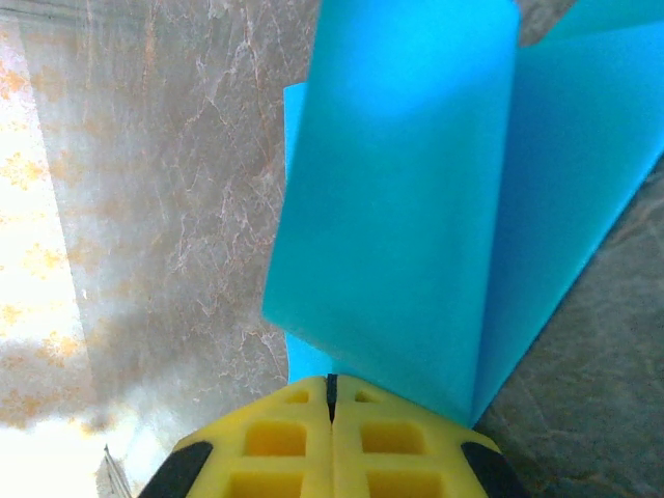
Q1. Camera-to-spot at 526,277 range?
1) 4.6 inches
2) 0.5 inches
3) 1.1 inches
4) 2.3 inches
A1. 4)

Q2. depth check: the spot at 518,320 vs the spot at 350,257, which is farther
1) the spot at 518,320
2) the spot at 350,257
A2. 2)

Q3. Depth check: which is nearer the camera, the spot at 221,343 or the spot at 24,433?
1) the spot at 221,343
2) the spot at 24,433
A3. 1)

